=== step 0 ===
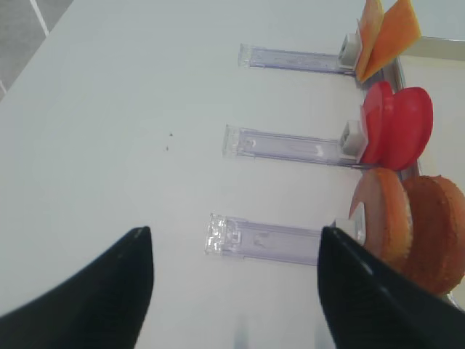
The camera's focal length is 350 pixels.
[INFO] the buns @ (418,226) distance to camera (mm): 273
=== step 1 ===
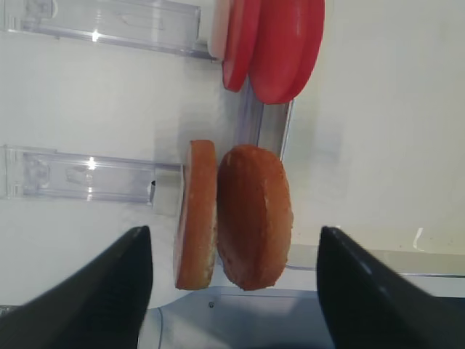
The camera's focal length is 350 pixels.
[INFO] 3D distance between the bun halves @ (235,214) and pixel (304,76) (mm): 98
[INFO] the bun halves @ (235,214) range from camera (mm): 236
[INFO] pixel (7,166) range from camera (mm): 257
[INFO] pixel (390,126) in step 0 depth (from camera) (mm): 324
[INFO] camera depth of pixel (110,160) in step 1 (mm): 268
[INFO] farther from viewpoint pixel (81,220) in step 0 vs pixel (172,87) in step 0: pixel (172,87) in step 0
